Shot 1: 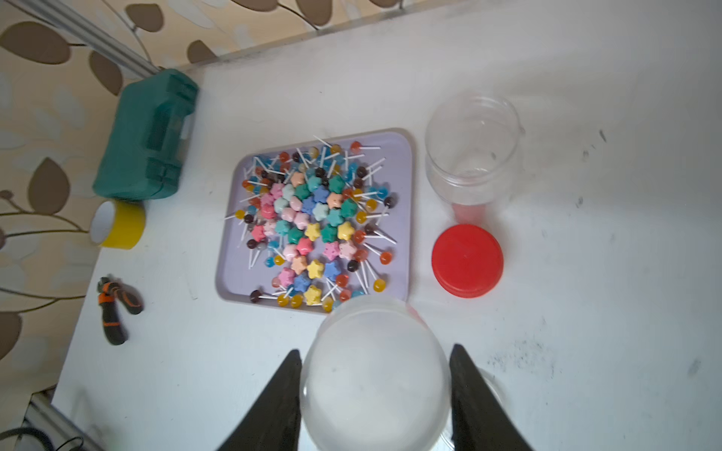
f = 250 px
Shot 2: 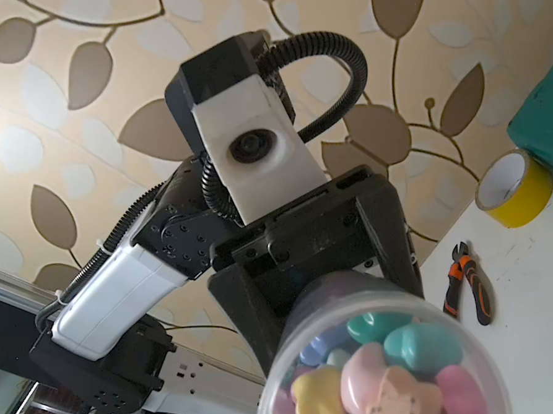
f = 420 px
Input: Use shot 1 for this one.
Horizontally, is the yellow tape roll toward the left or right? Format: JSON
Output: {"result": "left"}
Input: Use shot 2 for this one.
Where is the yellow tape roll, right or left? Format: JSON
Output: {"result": "right"}
